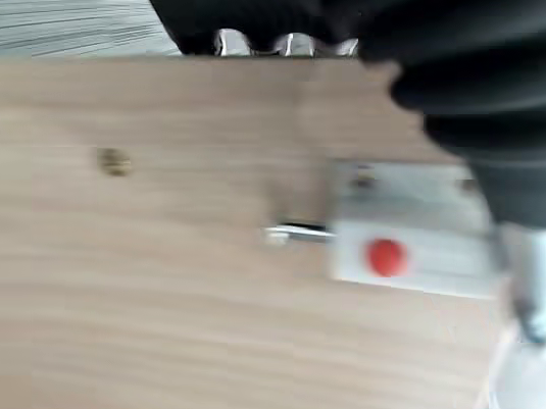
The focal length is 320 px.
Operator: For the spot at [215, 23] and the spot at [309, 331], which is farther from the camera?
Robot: the spot at [309, 331]
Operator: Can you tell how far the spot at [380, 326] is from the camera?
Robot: 12.9cm
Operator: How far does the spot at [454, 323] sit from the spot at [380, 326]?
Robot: 2.9cm
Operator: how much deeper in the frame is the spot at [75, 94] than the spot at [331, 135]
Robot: 2.2cm
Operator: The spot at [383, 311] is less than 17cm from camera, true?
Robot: yes
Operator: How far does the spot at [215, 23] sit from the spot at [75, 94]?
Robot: 7.8cm
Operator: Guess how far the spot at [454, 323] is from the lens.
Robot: 11.9cm
